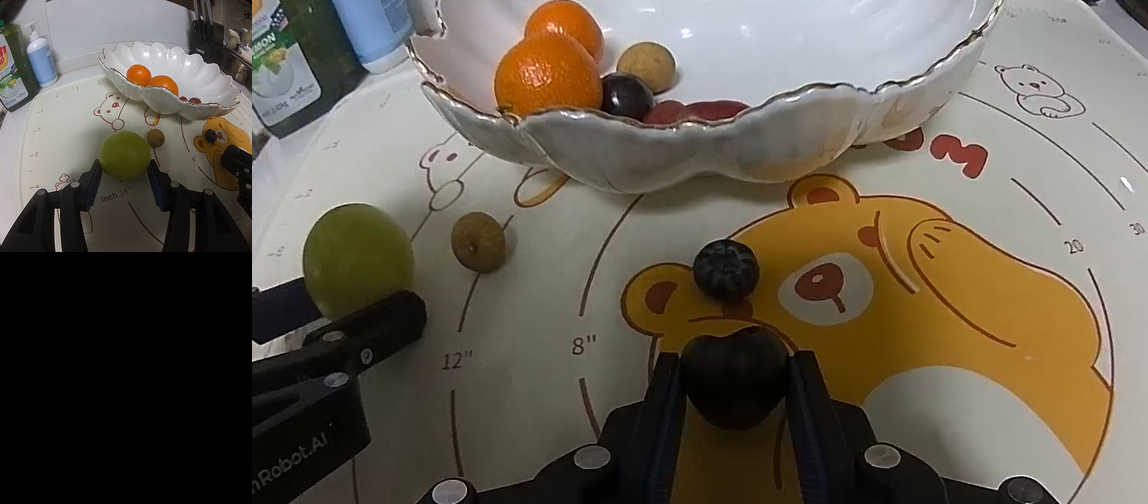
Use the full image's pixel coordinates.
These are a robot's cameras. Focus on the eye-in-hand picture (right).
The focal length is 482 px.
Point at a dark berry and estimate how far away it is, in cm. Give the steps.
Location: (726, 270)
Edges: (696, 256), (757, 287)
Apparent size = sqrt((757 - 696)**2 + (287 - 256)**2) = 68 px
Physical size ~ 2.2 cm
Distance from the camera = focal length * physical size / apparent size = 482 * 2.2 / 68 = 15.6 cm
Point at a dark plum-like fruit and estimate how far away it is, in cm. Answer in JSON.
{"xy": [737, 377], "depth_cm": 10.8}
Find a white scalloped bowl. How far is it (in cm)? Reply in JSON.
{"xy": [806, 15], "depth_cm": 27.4}
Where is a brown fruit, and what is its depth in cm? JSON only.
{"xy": [644, 63], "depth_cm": 21.0}
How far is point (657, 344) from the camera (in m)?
0.15
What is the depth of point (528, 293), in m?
0.17
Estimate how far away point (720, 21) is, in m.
0.28
